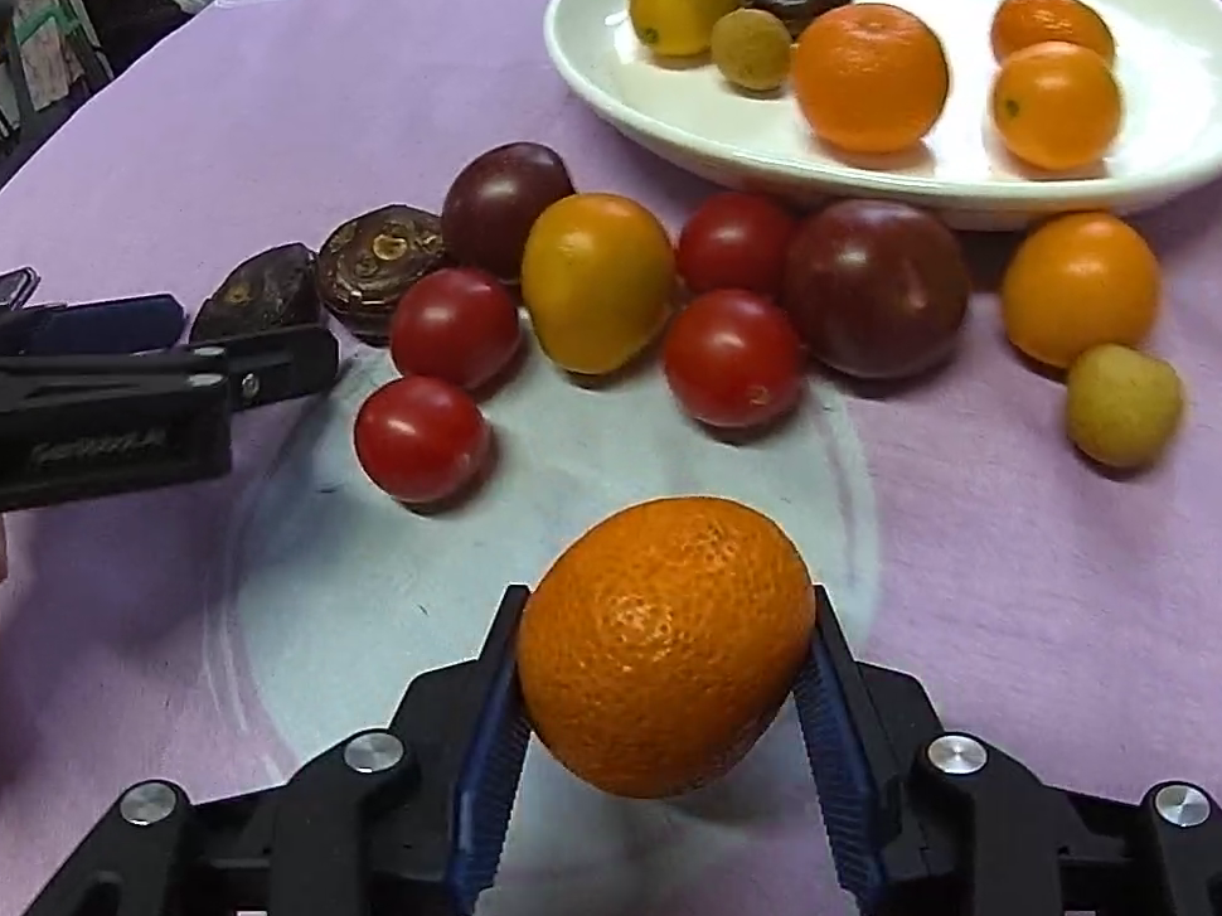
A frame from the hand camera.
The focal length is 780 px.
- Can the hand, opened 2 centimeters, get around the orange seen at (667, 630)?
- Nope.
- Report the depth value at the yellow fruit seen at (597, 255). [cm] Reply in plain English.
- Looks like 16.6 centimeters.
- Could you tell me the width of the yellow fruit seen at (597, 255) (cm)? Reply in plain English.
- The yellow fruit seen at (597, 255): about 3.5 centimeters.
